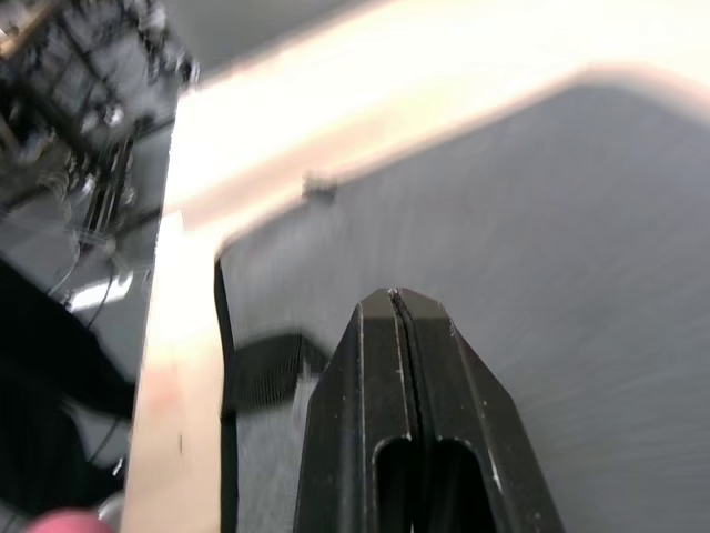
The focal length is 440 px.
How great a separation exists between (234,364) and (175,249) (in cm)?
16.7

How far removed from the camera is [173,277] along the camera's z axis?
0.319m

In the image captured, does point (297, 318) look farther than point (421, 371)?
Yes

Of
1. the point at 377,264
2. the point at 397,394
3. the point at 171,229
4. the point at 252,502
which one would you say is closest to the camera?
the point at 397,394

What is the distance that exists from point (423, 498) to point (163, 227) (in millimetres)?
365

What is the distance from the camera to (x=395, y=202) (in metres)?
0.240

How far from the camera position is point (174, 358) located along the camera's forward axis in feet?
0.857

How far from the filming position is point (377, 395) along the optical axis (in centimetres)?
6.1

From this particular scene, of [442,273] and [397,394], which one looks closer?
[397,394]

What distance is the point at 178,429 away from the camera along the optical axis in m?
0.225

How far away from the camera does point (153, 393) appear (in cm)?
24.9

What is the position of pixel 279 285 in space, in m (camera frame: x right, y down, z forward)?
(-0.039, 0.011, 0.236)

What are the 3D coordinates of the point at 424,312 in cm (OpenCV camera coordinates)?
(1.3, 0.8, 7.8)

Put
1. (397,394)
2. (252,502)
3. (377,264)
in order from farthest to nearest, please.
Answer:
(377,264) > (252,502) > (397,394)

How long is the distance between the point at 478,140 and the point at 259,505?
0.216 m

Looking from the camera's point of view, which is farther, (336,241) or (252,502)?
(336,241)

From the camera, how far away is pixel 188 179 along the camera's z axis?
42.4cm

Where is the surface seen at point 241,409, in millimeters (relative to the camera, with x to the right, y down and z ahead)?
(-49, 64, 193)

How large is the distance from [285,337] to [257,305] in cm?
3.4

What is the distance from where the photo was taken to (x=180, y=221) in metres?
0.374

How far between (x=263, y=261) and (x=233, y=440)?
10.5cm

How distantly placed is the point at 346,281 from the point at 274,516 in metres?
0.104

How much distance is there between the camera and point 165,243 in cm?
35.7
